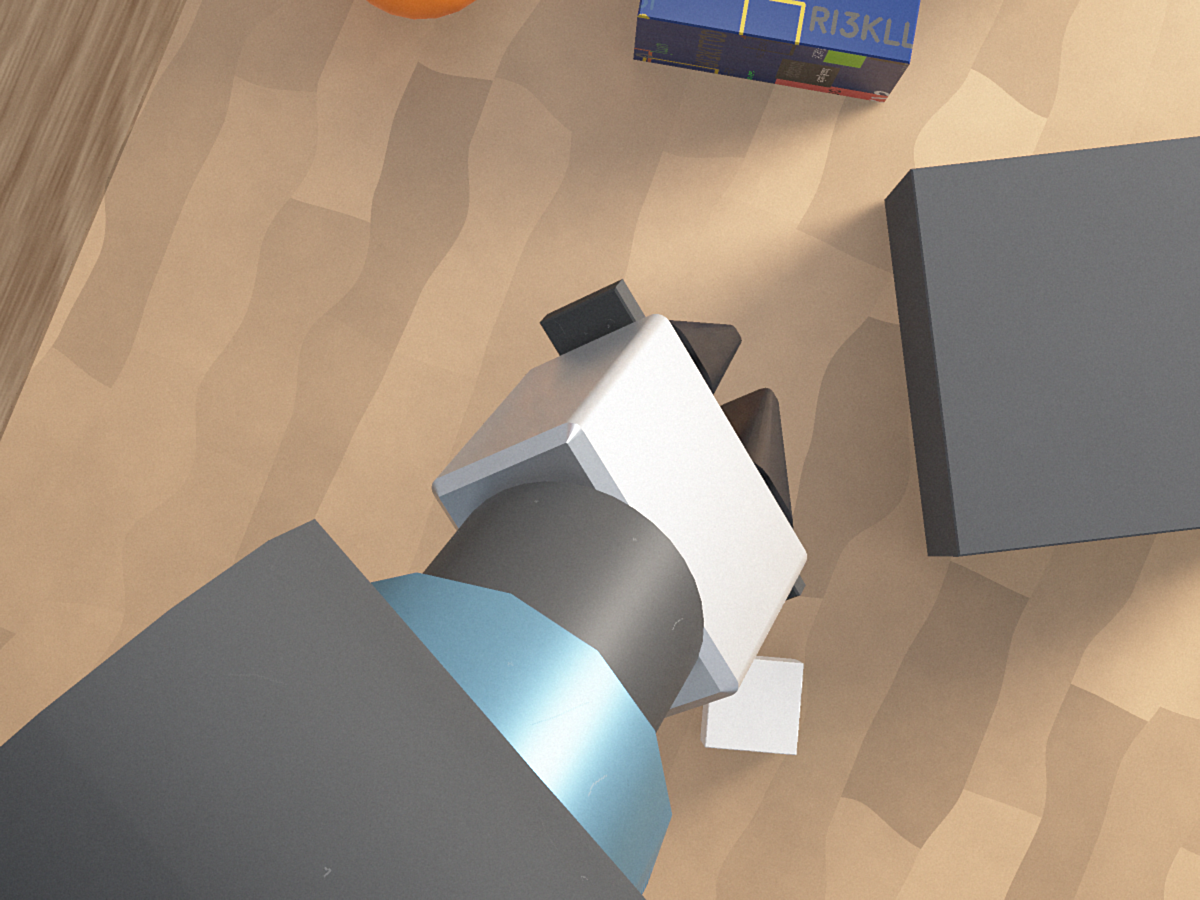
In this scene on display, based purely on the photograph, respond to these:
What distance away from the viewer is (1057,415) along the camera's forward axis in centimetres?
82.9

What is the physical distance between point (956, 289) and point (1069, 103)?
131mm

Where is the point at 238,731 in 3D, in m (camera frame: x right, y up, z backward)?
(-0.053, -0.041, -0.317)

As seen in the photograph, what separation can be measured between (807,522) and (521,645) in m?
0.526

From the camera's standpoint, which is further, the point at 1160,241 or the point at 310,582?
the point at 1160,241

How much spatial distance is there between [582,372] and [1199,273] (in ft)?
1.378

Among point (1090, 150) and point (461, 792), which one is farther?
point (1090, 150)

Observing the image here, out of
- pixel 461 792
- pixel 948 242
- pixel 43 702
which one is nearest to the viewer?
pixel 461 792

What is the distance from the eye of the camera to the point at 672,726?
2.944ft

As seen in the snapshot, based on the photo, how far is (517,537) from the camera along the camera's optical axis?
1.425 ft

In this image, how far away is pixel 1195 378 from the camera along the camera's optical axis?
32.66 inches

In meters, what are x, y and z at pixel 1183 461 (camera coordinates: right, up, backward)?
(0.223, -0.004, -0.828)

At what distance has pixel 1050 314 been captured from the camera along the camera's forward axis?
83.0 centimetres

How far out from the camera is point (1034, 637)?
2.952 ft

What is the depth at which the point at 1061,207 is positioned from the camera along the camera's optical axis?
0.832 metres

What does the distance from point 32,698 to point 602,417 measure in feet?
1.662

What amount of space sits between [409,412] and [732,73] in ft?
0.639

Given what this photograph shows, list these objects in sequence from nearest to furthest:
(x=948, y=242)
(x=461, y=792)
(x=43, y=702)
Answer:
(x=461, y=792), (x=948, y=242), (x=43, y=702)

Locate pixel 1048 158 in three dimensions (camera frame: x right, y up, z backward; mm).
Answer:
(172, 112, -833)

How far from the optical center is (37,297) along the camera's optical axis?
1810mm

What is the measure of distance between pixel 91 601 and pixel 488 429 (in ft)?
1.497

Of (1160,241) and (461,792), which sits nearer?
(461,792)

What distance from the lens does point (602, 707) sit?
38.8 centimetres
